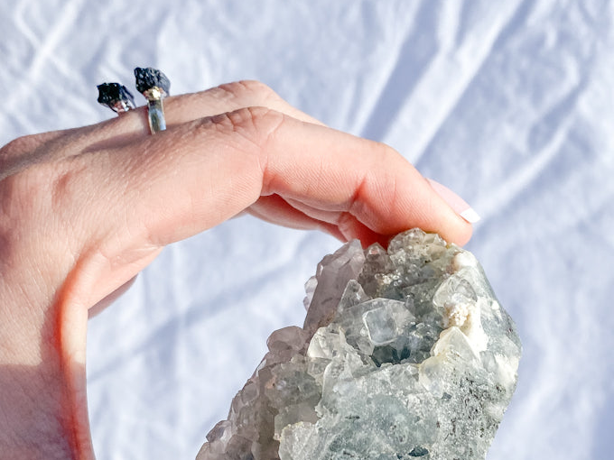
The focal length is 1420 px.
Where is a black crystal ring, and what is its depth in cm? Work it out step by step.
Position in the image: (153, 96)
Endpoints: (149, 69), (159, 132)
Size in the image = √((159 - 149)² + (132 - 69)²) = 64 px
Actual size ≈ 1.5 cm
Depth = focal length · actual size / size in the image = 1420 · 1.5 / 64 = 33.3 cm
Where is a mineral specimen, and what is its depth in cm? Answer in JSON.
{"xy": [351, 447], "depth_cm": 27.4}
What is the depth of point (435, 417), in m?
0.277
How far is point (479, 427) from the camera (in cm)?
28.7
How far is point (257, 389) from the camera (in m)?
0.292
